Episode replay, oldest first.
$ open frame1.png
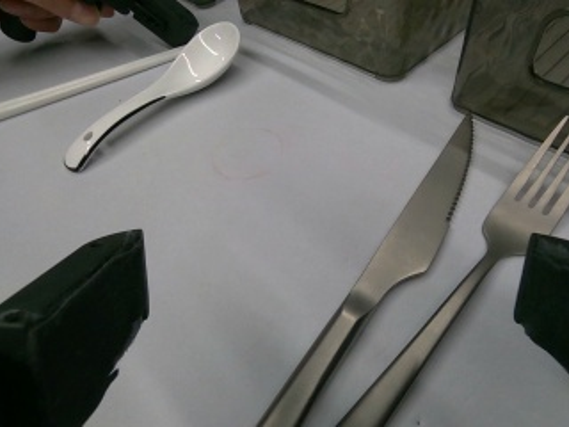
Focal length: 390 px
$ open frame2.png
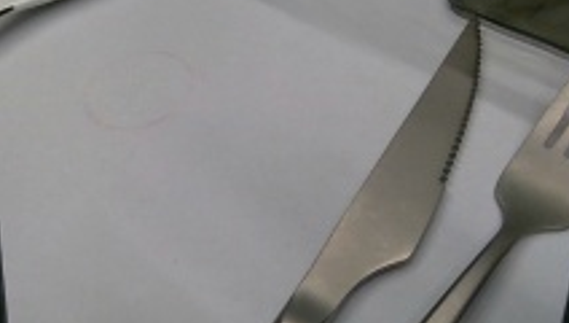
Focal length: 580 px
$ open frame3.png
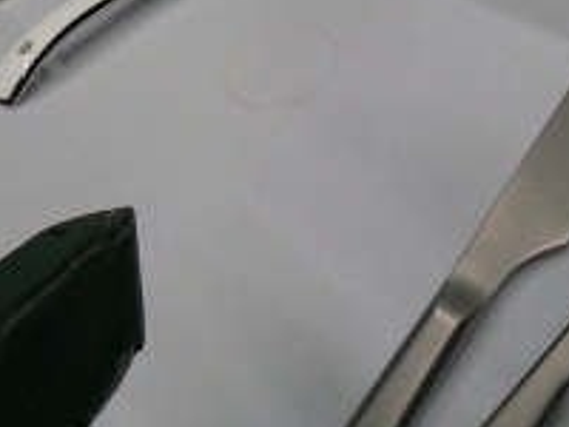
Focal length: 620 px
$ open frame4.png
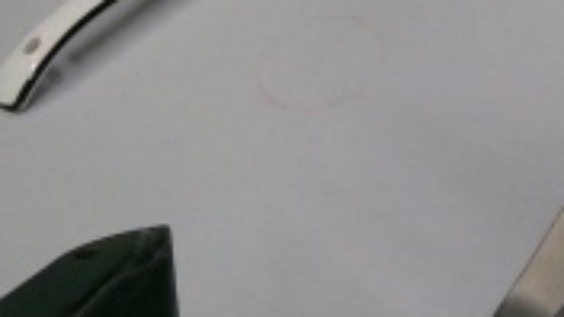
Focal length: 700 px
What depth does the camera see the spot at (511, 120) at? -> 17.1 centimeters.
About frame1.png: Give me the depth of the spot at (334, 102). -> 22.0 centimeters.
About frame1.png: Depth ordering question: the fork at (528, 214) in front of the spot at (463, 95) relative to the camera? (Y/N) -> Y.
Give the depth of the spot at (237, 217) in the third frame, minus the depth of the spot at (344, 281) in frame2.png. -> 2.6 centimeters.
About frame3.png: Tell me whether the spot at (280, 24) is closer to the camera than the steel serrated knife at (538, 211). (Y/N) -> N.
